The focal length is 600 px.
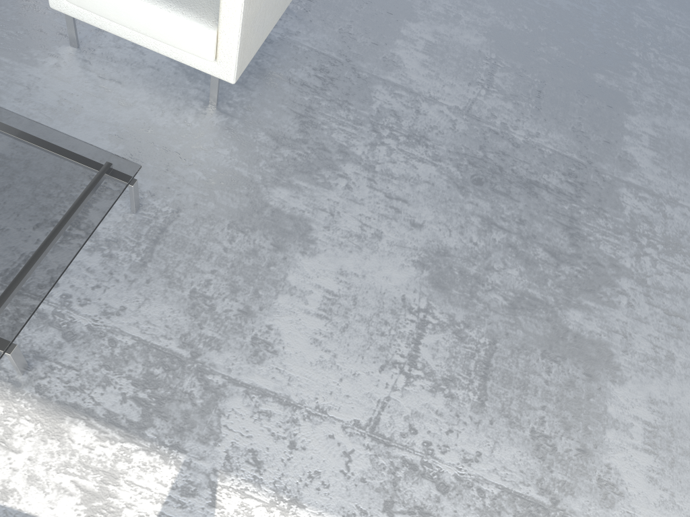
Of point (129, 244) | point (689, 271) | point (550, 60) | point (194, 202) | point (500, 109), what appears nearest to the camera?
point (129, 244)

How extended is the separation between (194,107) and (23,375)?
119 cm

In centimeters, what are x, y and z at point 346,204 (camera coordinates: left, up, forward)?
(0, 21, 228)

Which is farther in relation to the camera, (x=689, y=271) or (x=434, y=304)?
(x=689, y=271)

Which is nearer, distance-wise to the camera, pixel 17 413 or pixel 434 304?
pixel 17 413

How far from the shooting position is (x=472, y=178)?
251cm

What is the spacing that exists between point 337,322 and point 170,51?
1178mm

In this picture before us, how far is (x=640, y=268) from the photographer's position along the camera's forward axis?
97.1 inches

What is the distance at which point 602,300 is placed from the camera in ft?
7.63

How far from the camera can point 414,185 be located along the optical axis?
2411 mm

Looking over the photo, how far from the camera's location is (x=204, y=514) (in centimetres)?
160

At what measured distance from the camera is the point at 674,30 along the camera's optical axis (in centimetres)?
356

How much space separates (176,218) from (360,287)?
680 mm

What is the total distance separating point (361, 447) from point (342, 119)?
136cm

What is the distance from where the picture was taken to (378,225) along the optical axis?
7.42 ft

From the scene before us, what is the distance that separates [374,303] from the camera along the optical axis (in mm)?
2075

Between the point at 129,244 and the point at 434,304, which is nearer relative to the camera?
the point at 129,244

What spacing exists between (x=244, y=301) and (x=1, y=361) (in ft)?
2.34

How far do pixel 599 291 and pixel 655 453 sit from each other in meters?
0.62

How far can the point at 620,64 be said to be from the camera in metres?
3.23

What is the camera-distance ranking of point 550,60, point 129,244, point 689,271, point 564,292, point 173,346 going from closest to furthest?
point 173,346
point 129,244
point 564,292
point 689,271
point 550,60

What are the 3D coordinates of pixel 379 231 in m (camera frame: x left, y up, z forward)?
(-0.13, 0.10, 2.24)

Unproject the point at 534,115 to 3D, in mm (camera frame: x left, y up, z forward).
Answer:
(-895, 678, 2828)
